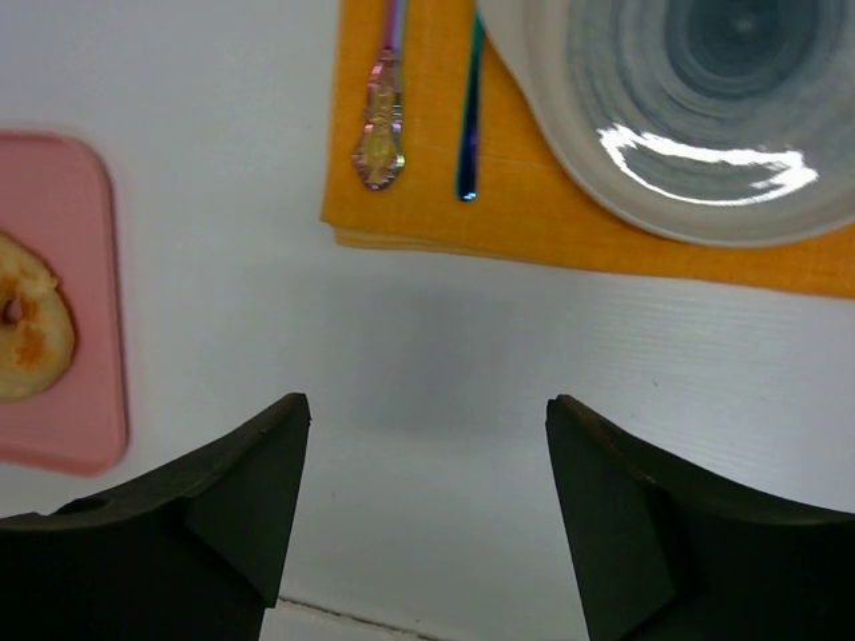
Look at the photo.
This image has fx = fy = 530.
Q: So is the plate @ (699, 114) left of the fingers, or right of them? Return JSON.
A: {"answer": "right"}
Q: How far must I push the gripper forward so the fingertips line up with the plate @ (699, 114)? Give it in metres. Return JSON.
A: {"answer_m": 0.137}
